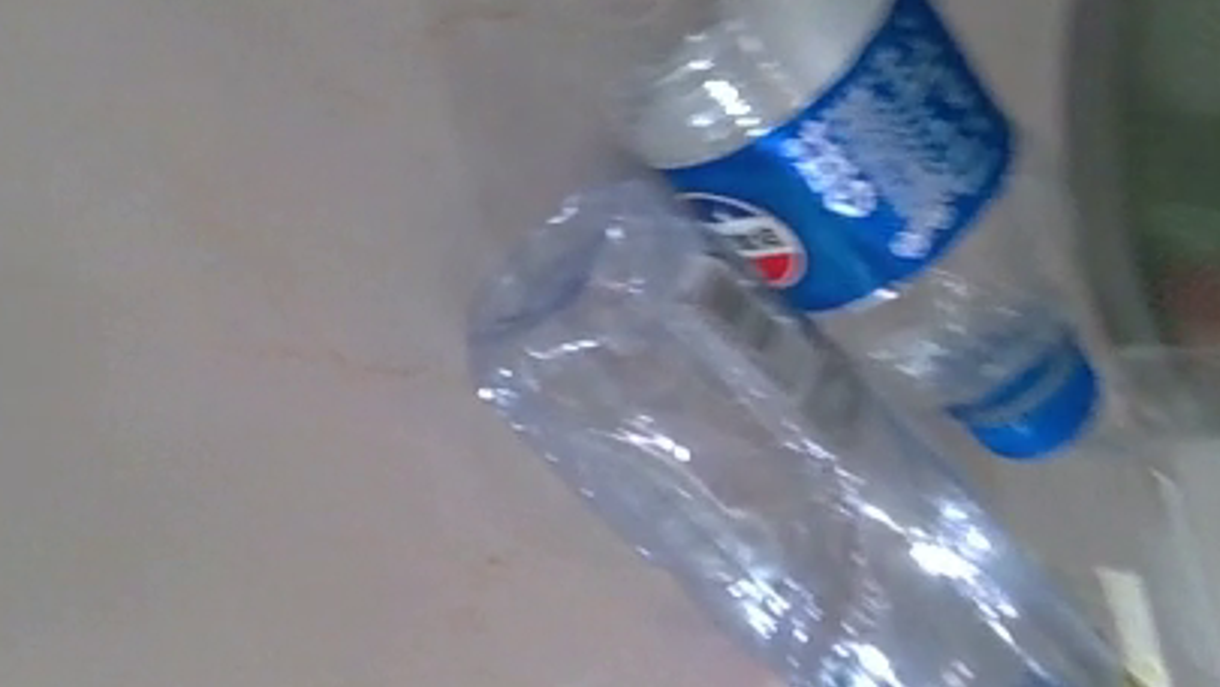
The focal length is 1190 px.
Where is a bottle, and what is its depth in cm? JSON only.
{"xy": [685, 396], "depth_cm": 19.9}
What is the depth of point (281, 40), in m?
0.22
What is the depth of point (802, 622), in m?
0.22
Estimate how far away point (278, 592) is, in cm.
22.4
